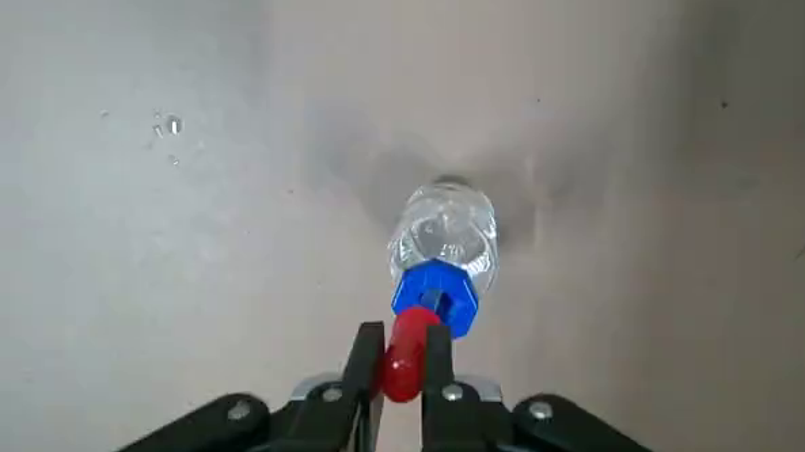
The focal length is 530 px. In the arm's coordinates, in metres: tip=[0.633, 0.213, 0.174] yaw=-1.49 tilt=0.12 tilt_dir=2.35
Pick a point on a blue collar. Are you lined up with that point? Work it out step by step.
Blue collar: pixel (437, 296)
Spot straight below the gripper: (429, 268)
Gap right in the picture ≈ 0.004 m
Gap up in the picture ≈ -0.010 m
Picture right, in the arm's axes = (cos(yaw), sin(yaw)) = (cos(-1.49), sin(-1.49)) = (0.081, -0.997)
Picture up, in the arm's axes = (-sin(yaw), cos(yaw)) = (0.997, 0.081)
Move = gap right · picture right + gap up · picture up = 0.004 · (0.081, -0.997) + (-0.010) · (0.997, 0.081) = (-0.010, -0.005) m
Goal = tip + move = (0.633, 0.213) + (-0.010, -0.005) = (0.623, 0.208) m
Length of the move = √((-0.010)² + (-0.005)²) = 0.011 m
Lined up (within 0.02 m)? 0.011 < 0.02, so yes
